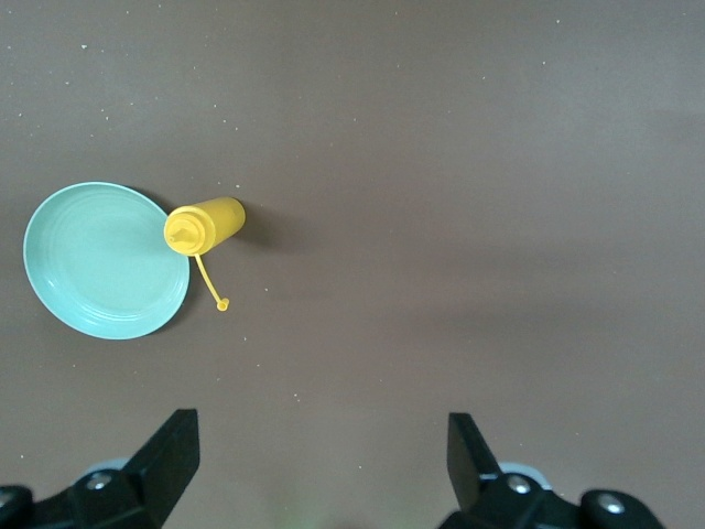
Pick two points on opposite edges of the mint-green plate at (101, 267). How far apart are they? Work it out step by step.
Real size ≈ 19.8 cm
Opposite edges: (68, 187), (141, 335)
Size in the image = √((141 − 68)² + (335 − 187)²) = 165 px
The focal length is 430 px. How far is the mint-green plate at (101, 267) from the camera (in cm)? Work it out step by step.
Depth = focal length × real size / size in the image = 430 × 19.8 / 165 = 51.6 cm
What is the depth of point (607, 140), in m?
0.523
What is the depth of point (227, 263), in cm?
54.7
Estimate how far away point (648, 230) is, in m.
0.553
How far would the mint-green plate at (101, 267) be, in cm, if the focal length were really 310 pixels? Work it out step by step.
Depth = focal length × real size / size in the image = 310 × 19.8 / 165 = 37.2 cm
